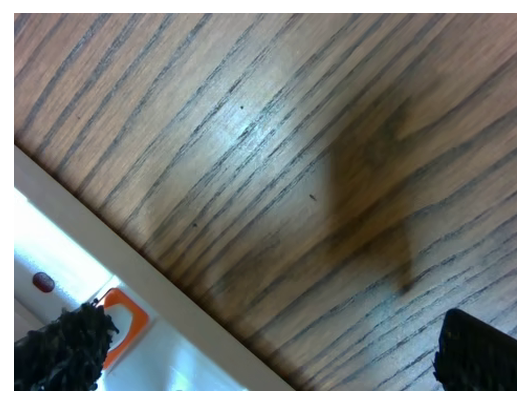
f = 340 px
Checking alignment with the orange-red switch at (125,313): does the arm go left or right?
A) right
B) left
B)
